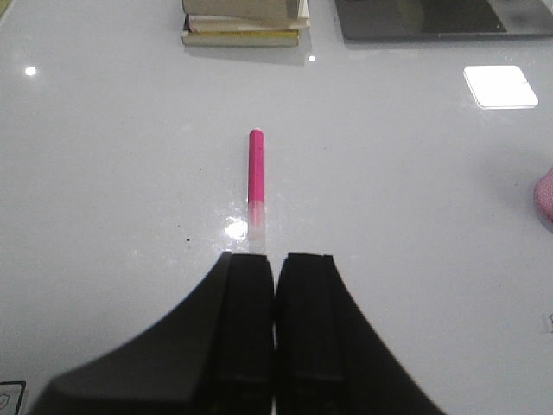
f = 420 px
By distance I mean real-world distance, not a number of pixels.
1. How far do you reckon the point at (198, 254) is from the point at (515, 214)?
29.9 centimeters.
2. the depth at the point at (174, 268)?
36.8 centimeters.
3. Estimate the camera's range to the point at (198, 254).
37.7 centimeters.
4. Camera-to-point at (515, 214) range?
40.7 centimeters.
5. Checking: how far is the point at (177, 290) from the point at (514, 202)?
32.6 centimeters.
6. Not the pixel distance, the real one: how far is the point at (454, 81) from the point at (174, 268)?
39.3 centimeters.
